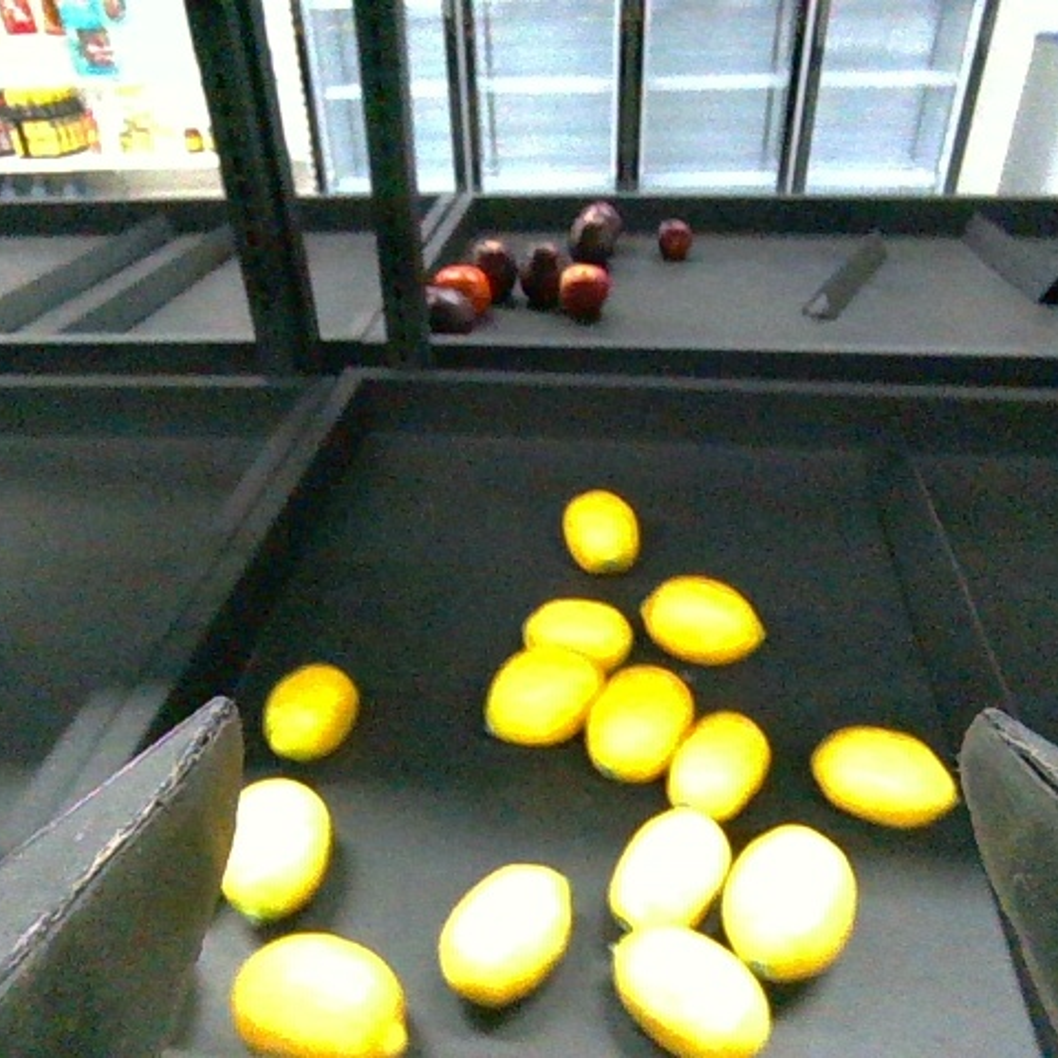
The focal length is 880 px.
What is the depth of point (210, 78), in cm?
83.8
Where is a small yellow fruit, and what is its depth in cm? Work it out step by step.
Location: (508, 931)
Edge pixels: (457, 993), (558, 873)
Size in the image = √((558 − 457)² + (993 − 873)²) = 157 px
Physical size ≈ 8.3 cm
Distance = focal length × physical size / size in the image = 880 × 8.3 / 157 = 46.5 cm
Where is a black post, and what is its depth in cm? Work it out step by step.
Location: (256, 133)
Edge pixels: (226, 191), (291, 178)
Size in the image = √((291 − 226)² + (191 − 178)²) = 66 px
Physical size ≈ 6.7 cm
Distance = focal length × physical size / size in the image = 880 × 6.7 / 66 = 89.3 cm
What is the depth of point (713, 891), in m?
0.49
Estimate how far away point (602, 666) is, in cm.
66.3
